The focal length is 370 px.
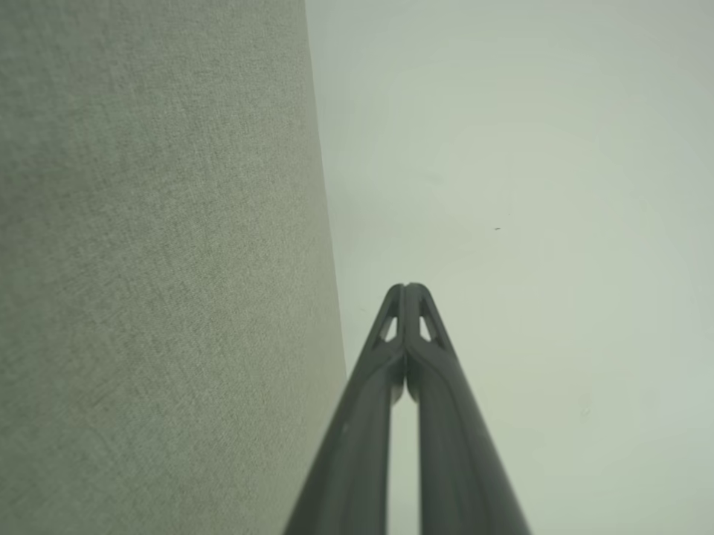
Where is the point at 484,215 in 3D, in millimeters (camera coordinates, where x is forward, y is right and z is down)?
(560, 204, -84)

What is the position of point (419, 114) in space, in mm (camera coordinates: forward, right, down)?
(508, 90, -222)

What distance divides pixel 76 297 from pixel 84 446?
0.05 meters

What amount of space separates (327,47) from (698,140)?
52.8 centimetres

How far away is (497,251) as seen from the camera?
586mm

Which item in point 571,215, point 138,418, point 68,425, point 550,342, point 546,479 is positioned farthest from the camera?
point 546,479

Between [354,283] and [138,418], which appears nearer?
[138,418]

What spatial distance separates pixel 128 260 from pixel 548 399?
0.79 meters

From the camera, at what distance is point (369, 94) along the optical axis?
510 millimetres

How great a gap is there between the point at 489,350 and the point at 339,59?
22.39 inches

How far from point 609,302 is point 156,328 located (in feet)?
2.19

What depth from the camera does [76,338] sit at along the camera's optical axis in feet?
0.40

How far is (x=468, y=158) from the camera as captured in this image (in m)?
0.52

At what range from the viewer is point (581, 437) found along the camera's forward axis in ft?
2.41

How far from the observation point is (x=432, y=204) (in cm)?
57.0

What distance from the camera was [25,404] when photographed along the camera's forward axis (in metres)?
0.11

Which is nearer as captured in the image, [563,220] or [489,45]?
[489,45]

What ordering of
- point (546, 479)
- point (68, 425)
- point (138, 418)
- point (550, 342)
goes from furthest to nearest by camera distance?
point (546, 479)
point (550, 342)
point (138, 418)
point (68, 425)

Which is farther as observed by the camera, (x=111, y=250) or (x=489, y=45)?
(x=489, y=45)

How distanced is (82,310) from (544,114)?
543 mm

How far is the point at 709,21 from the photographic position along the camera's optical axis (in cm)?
36.5

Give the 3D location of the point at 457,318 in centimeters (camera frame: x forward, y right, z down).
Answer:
(67.1, 18.9, 9.7)

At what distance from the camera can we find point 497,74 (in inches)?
18.16
